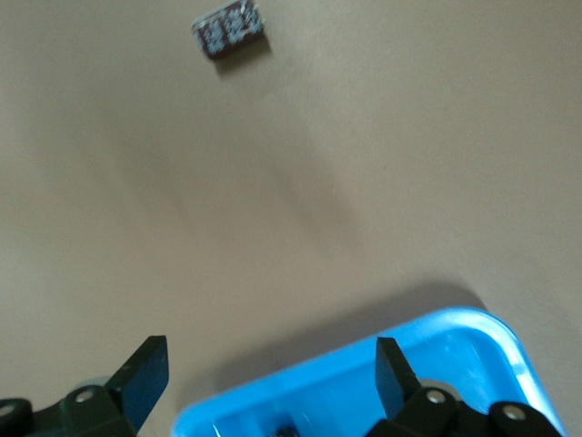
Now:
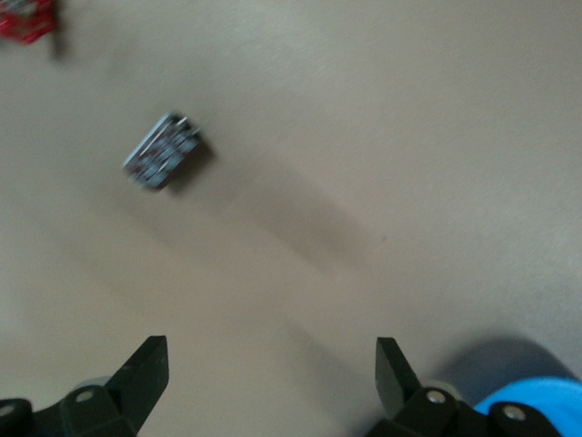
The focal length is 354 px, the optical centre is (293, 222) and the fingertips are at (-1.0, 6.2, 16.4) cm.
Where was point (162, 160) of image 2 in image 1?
[227, 29]
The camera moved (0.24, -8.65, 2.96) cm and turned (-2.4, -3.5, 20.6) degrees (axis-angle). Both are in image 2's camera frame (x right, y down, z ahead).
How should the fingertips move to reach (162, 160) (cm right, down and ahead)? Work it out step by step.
Match in image 1: (227, 29)
Lens distortion: small
Corrected for the turn = (227, 29) rotated by (2.4, 3.5, -20.6) degrees = (181, 45)
Shift in y = 45 - 160 = -115 px
Pixels from centre = 45 - 222 = -177 px
Depth = (focal length * move down - pixels from centre * move ahead) / shift = (354 * (-8.65) - (-177) * 2.96) / (-115) = (-3062.1 - (-523.92)) / (-115) = -2538.18 / (-115) = 22.1 cm
Right of the camera = (x - centre x) * depth / focal length = (162 - 293) * 22.1 / 354 = -8.2 cm
Down from the camera = (y - centre y) * depth / focal length = (160 - 222) * 22.1 / 354 = -3.9 cm
Offset = (right, down, depth) - fingertips = (-8.2, -3.9, 22.1) - (-1.0, 6.2, 16.4) = (-7.2, -10.1, 5.7) cm
Is that point where the fingertips would close? no
